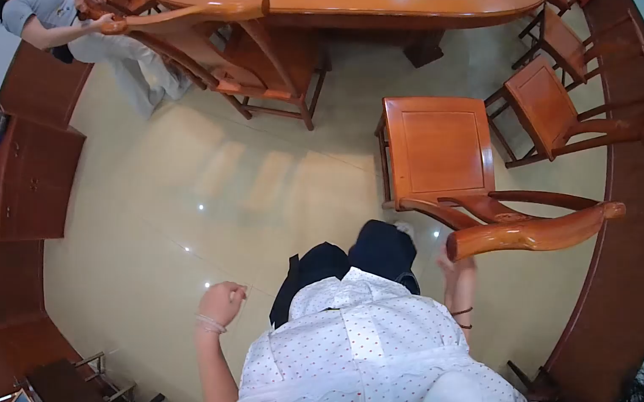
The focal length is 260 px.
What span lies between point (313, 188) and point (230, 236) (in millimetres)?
500

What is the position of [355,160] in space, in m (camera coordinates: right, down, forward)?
(0.176, -0.210, 1.347)

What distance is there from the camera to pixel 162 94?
138.3cm

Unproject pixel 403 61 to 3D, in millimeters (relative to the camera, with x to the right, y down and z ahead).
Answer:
(476, -791, 1280)

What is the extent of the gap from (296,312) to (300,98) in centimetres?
76.0

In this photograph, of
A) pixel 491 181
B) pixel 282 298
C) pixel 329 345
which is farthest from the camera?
pixel 491 181

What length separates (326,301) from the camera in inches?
16.54

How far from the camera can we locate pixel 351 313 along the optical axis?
0.823 feet

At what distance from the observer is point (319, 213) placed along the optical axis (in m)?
1.280

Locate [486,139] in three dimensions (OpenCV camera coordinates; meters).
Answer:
(0.650, -0.230, 0.850)

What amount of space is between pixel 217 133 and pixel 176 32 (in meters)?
0.961

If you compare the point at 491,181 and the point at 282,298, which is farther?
the point at 491,181

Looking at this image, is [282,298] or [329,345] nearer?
[329,345]

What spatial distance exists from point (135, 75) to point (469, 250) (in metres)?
1.724

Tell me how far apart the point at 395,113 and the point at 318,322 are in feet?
2.637

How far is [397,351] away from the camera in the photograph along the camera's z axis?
0.206 meters

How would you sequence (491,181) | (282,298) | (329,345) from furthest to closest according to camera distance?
(491,181) > (282,298) > (329,345)

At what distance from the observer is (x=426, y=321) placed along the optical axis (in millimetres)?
234

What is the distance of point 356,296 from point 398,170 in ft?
1.858

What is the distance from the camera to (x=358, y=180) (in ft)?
4.297

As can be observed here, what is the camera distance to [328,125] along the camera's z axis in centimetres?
138.3

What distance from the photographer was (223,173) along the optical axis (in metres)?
1.344
